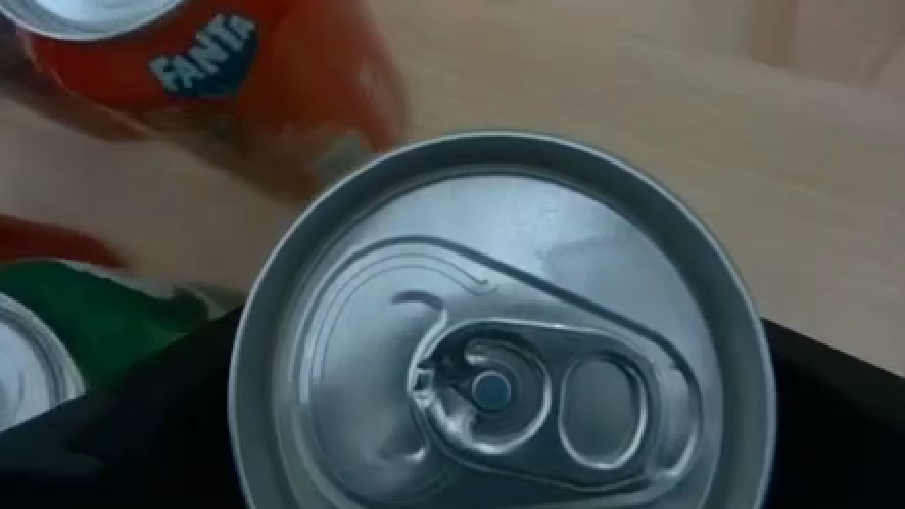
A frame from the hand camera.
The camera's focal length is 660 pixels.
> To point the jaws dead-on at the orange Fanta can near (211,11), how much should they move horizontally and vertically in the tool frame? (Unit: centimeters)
5.5 left, 4.9 up
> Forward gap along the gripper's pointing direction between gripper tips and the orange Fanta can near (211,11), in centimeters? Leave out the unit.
4.3
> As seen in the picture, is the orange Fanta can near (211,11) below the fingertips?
no
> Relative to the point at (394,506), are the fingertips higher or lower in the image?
higher
